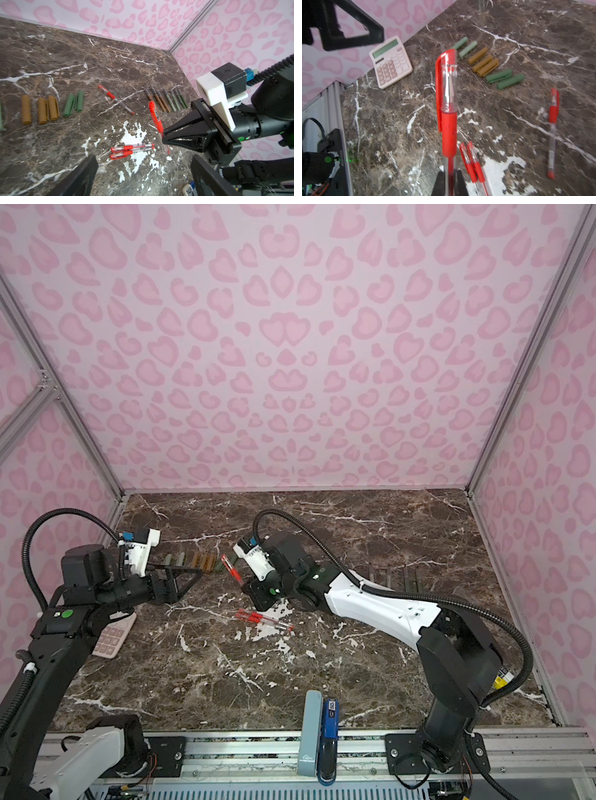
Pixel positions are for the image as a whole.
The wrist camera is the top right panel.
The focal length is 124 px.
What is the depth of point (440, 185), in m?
0.074
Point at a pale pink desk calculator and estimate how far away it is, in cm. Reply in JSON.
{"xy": [390, 61], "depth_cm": 40.3}
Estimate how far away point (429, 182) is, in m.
0.244
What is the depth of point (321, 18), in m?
0.126
